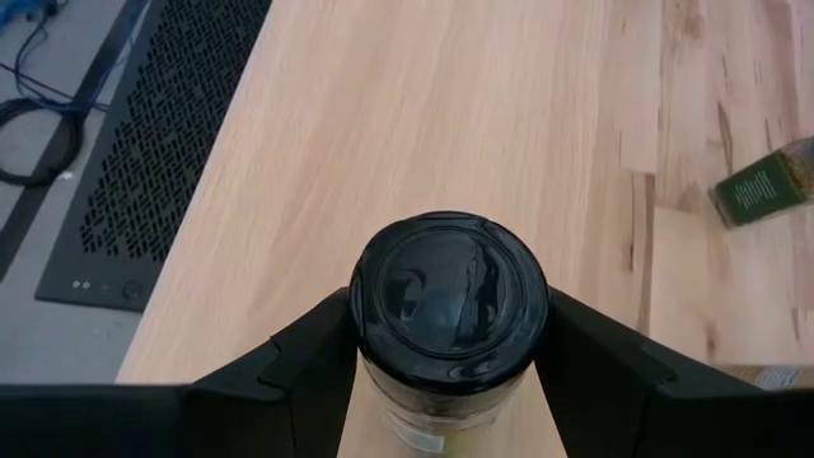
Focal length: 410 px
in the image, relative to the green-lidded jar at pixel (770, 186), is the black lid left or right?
Left.
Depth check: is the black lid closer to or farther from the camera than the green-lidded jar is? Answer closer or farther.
Closer.
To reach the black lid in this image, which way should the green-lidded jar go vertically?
Down.
